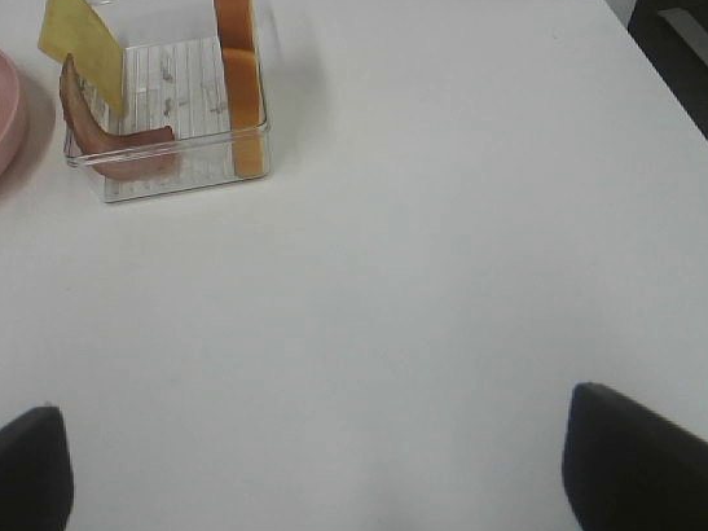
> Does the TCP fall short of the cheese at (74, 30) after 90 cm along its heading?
no
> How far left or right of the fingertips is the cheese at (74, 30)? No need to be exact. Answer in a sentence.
The lateral move that lines the hand up with the cheese at (74, 30) is 16 cm left.
